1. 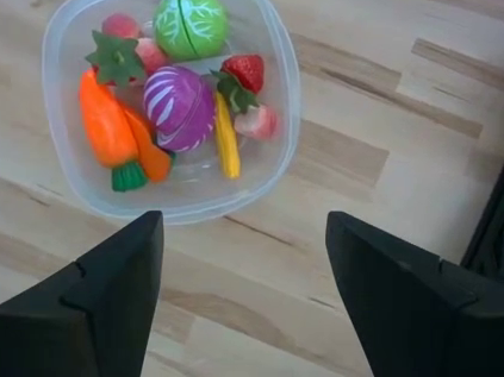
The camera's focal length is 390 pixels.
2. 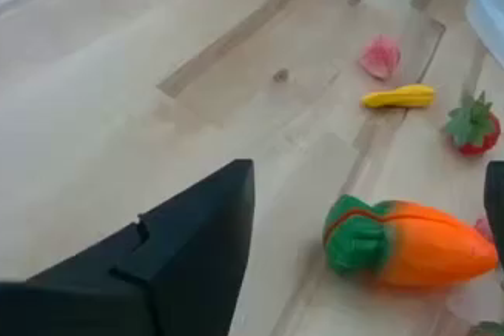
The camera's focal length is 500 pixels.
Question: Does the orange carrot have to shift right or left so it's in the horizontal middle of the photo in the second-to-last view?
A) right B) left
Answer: A) right

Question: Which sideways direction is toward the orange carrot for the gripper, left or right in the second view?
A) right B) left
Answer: A) right

